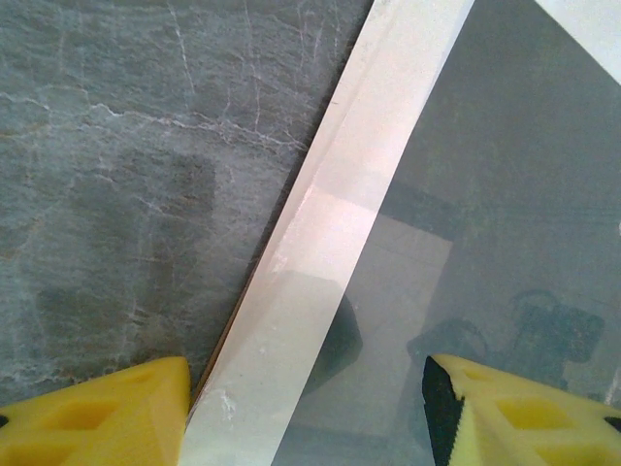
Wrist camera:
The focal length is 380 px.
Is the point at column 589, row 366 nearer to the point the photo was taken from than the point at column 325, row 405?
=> no
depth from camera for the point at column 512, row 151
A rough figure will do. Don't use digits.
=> twelve centimetres
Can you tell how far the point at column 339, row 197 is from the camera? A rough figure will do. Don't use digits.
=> ten centimetres
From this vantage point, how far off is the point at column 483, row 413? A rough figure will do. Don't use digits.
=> six centimetres
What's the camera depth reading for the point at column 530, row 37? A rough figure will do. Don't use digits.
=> twelve centimetres
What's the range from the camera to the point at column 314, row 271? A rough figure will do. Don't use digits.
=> ten centimetres
